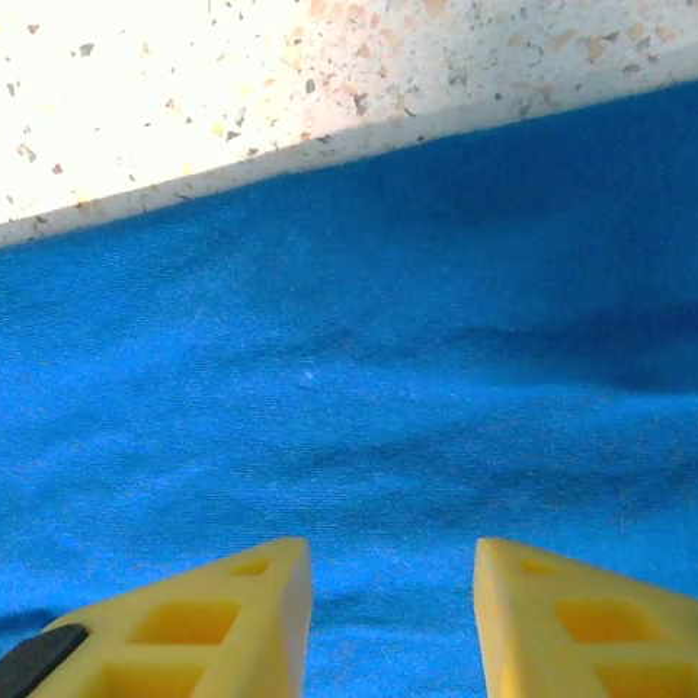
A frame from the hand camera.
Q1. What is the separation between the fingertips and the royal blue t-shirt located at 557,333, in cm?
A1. 5.3cm away.

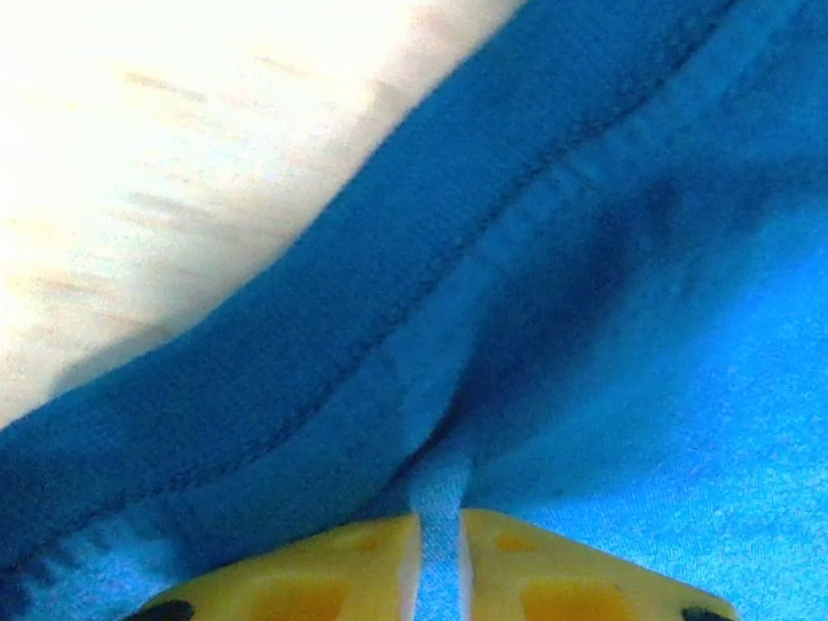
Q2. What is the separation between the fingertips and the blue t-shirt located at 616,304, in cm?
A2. 4.4cm away.

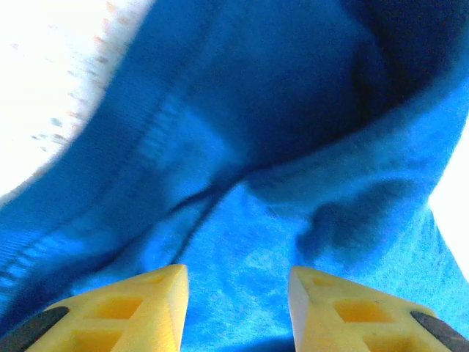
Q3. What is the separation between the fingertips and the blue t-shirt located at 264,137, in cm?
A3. 5.0cm away.

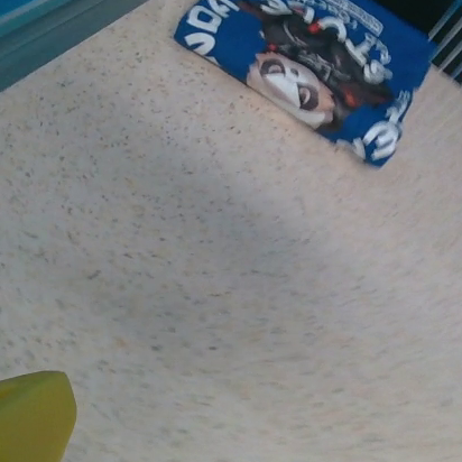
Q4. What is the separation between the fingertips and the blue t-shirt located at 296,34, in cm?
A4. 40.0cm away.

